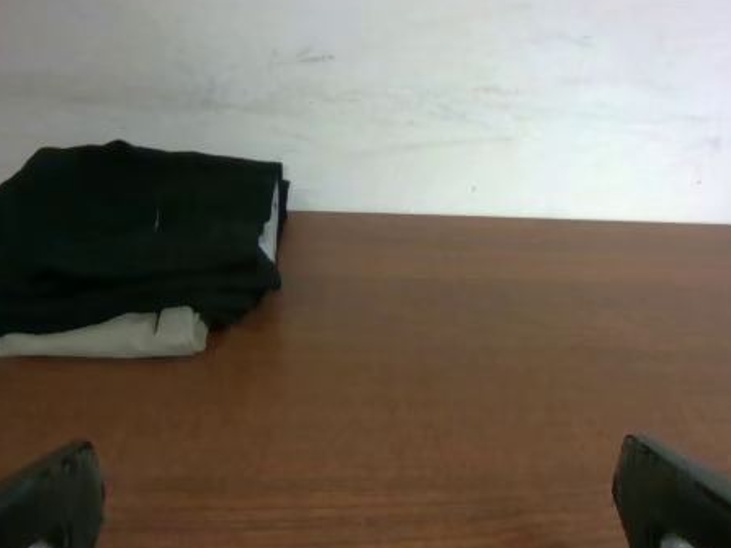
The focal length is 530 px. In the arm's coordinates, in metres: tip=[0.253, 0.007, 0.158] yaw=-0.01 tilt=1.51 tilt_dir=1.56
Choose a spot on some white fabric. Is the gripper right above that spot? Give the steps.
White fabric: at (138, 334)
Going straight down, the gripper lands: below the picture
Gap right in the picture ≈ -0.149 m
Gap up in the picture ≈ 0.237 m
Picture right, in the arm's axes = (cos(yaw), sin(yaw)) = (cos(-0.01), sin(-0.01)) = (1.000, -0.010)
Picture up, in the arm's axes = (-sin(yaw), cos(yaw)) = (0.010, 1.000)
Move = gap right * picture right + gap up * picture up = -0.149 * (1.000, -0.010) + 0.237 * (0.010, 1.000) = (-0.147, 0.238) m
Target = tip + move = (0.253, 0.007) + (-0.147, 0.238) = (0.106, 0.245) m
Length of the move = sqrt((-0.147)^2 + 0.238^2) = 0.280 m
Lined up (within 0.02 m)? 0.280 >= 0.02, so no
